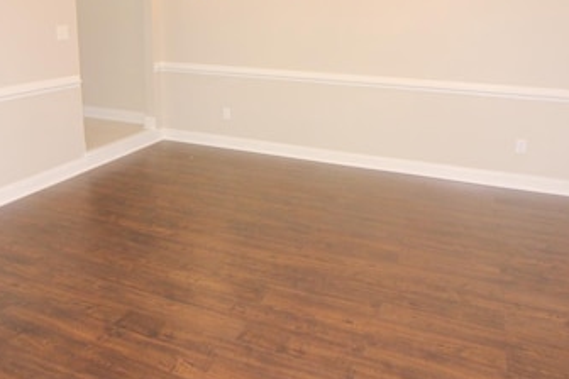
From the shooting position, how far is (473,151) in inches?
179

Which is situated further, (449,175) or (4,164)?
(449,175)

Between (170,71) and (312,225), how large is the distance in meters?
2.82

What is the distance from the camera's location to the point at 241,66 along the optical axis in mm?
5096

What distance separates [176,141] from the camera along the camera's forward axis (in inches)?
222

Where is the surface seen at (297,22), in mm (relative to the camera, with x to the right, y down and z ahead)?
(123, -1676, 4726)

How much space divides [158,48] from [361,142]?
2.51 meters

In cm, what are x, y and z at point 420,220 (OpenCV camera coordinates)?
(102, 21, 381)

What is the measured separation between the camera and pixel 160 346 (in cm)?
239

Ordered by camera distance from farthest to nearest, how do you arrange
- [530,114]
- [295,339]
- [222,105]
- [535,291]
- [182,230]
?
[222,105] → [530,114] → [182,230] → [535,291] → [295,339]

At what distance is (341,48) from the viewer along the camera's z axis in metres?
4.65

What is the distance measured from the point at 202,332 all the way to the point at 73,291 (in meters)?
0.82

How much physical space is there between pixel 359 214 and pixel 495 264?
103 cm

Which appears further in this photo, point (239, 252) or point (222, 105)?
point (222, 105)

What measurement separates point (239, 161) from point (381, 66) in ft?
5.56

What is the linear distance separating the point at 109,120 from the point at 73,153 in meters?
1.69

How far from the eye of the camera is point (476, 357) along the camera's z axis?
95.4 inches

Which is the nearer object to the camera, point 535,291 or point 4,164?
point 535,291

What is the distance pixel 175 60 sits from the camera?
5374 millimetres

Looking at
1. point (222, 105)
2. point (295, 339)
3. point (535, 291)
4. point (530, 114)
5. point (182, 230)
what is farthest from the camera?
point (222, 105)

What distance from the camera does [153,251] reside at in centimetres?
323

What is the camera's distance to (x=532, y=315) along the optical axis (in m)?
2.76

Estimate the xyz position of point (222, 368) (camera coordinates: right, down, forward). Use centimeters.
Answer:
(-28, 77, 228)
